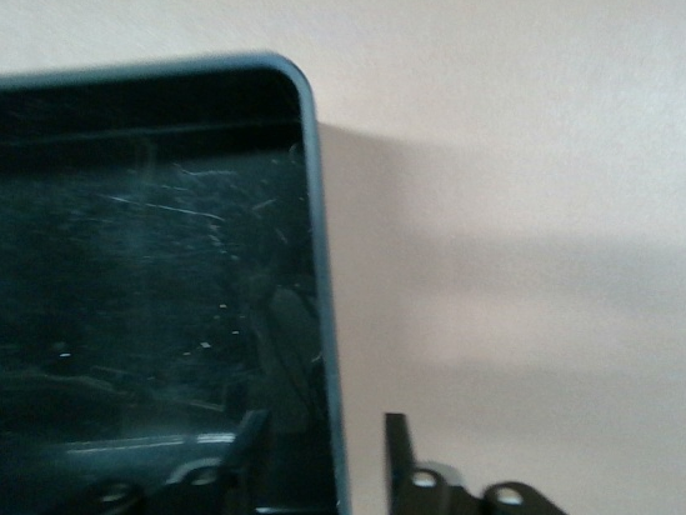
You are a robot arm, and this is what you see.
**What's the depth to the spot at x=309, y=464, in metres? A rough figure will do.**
0.25 metres

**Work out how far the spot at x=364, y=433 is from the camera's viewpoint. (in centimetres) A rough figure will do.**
26 centimetres

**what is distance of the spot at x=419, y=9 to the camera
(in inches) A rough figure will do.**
9 inches

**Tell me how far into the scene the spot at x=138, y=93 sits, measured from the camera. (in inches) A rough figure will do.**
7 inches

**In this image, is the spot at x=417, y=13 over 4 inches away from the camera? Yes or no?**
Yes

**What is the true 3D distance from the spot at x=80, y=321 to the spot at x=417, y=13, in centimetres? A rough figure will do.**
22 centimetres

